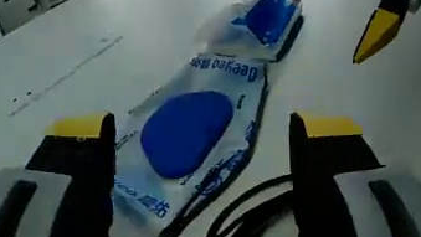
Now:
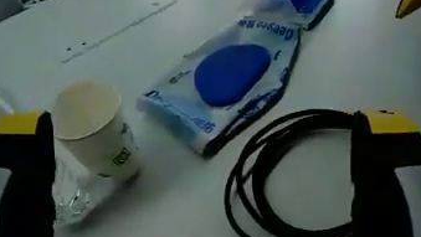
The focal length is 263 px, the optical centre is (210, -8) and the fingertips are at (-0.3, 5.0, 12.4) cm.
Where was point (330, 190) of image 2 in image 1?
out of view
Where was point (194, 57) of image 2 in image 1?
[140, 113]
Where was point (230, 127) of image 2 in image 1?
[188, 207]
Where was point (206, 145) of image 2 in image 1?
[161, 233]
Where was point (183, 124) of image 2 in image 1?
[130, 207]
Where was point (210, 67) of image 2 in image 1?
[160, 126]
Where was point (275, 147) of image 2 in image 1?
[245, 231]
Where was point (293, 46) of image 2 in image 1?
[259, 88]
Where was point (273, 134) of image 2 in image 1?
[242, 217]
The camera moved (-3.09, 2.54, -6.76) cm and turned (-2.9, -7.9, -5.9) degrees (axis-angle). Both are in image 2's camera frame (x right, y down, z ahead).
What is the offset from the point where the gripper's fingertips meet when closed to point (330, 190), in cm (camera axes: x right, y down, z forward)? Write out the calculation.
Match in image 1: out of view, so can't triangulate
Estimated depth ≈ 14.7 cm
Right of the camera ≈ 9.4 cm
Down from the camera ≈ 15.6 cm
From the fingertips = (right, down, depth) − fingertips = (9.4, 15.6, 14.7) − (-0.3, 5.0, 12.4) = (9.7, 10.6, 2.3) cm
Is that point where the fingertips would close? no
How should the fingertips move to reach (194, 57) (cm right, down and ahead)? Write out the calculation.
Match in image 1: (140, 113)
Lens distortion: too large to triangulate
Estimated depth ≈ 34.0 cm
Right of the camera ≈ -2.2 cm
Down from the camera ≈ 8.6 cm
From the fingertips = (right, down, depth) − fingertips = (-2.2, 8.6, 34.0) − (-0.3, 5.0, 12.4) = (-1.9, 3.6, 21.6) cm
Is that point where the fingertips would close? no
